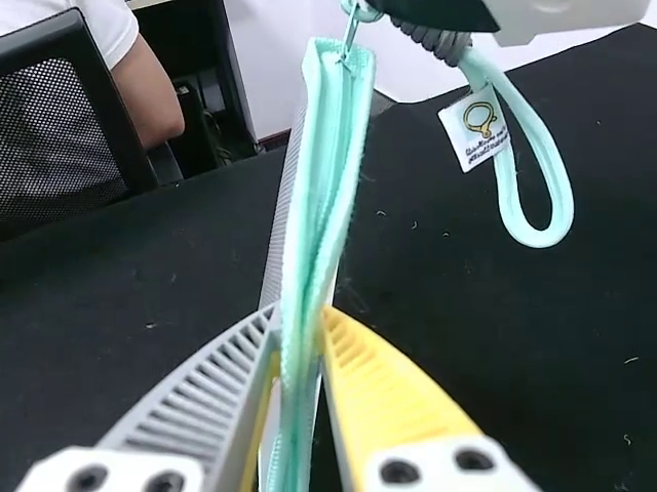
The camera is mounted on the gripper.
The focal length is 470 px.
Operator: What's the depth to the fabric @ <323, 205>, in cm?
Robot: 13.3 centimetres from the camera.
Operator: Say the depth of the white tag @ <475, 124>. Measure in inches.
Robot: Maybe 7.5 inches.
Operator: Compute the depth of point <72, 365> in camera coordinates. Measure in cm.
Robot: It's roughly 34.6 centimetres from the lens.
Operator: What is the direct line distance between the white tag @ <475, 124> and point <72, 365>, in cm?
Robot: Approximately 32.2 centimetres.
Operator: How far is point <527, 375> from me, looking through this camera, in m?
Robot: Close to 0.299 metres.
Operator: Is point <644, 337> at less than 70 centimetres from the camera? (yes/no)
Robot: yes
